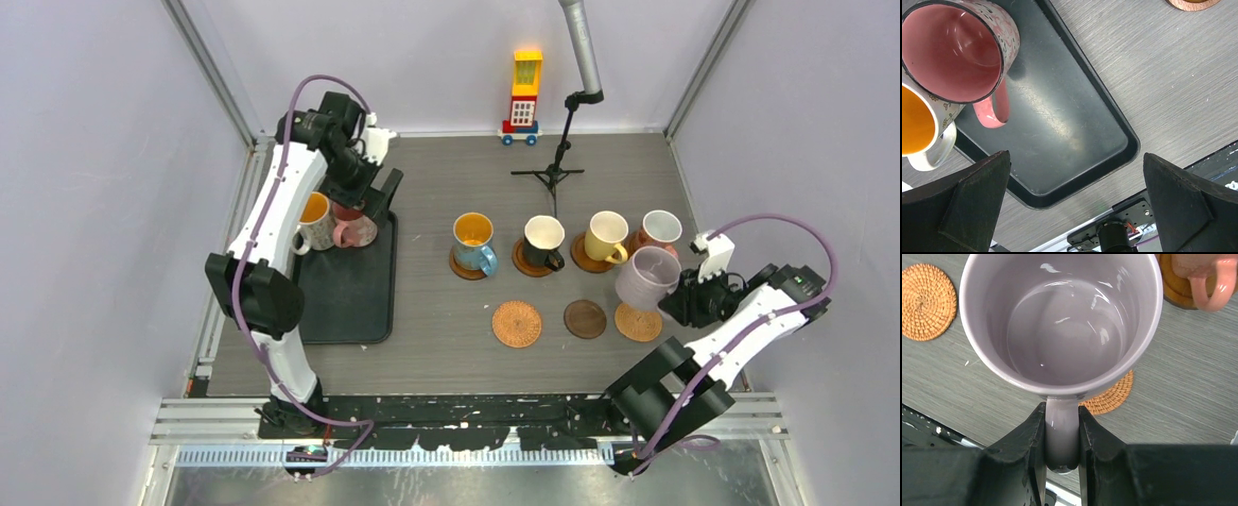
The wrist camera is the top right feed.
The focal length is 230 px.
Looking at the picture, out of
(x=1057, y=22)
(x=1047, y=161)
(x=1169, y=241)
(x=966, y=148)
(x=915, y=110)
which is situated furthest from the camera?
(x=1047, y=161)

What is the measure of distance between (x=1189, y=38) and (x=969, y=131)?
1.182ft

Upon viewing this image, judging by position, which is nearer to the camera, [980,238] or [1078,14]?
[980,238]

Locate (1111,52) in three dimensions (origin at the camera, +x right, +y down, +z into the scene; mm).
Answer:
(60, -105, 320)

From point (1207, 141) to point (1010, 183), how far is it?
0.369 meters

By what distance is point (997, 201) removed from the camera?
128 millimetres

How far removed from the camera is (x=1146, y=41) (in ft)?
1.035

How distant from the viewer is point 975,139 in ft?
1.233

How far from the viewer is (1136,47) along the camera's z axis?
31.9 cm

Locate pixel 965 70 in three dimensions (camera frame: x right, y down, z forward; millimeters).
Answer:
(-128, -67, 284)

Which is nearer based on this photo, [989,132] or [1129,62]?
[1129,62]

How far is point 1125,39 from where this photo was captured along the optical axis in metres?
0.313

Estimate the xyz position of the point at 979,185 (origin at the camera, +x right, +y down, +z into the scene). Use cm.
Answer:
(-4.1, 2.7, 10.4)

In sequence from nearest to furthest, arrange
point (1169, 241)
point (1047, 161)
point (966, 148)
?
point (1169, 241) < point (966, 148) < point (1047, 161)

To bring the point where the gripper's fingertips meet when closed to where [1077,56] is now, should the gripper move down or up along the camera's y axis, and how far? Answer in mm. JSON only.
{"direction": "up", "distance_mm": 113}

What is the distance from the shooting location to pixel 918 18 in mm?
192

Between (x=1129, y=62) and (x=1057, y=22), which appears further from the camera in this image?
(x=1129, y=62)

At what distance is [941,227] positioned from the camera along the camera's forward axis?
7.7 cm

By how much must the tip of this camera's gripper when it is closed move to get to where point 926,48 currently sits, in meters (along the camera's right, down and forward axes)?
(-0.144, -0.094, 0.076)

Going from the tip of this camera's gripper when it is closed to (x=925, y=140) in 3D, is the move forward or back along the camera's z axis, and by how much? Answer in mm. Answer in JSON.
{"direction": "forward", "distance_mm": 102}

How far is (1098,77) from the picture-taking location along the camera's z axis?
1.023 ft

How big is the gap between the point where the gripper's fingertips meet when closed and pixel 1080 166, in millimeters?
275

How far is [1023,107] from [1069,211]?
251mm

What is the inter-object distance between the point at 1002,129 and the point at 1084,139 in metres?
0.137

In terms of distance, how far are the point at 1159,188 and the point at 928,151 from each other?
0.907ft

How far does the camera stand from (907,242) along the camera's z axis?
64 millimetres

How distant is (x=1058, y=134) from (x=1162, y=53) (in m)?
0.202
